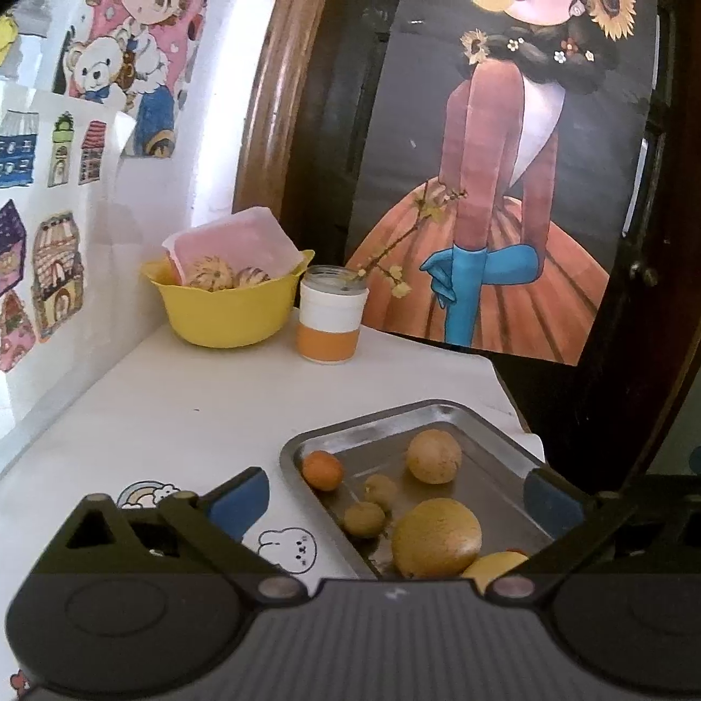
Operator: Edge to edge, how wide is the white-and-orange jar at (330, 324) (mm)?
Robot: Best guess: 76 mm.
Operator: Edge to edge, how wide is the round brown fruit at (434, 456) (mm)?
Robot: Best guess: 47 mm.
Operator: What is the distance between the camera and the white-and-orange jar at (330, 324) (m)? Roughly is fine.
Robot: Roughly 0.46 m.
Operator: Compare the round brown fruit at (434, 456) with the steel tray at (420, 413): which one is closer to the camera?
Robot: The nearer one is the round brown fruit.
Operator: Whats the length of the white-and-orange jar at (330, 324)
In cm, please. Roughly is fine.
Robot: It's about 12 cm long.
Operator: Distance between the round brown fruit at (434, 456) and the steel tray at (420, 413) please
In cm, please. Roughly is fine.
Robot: approx 9 cm
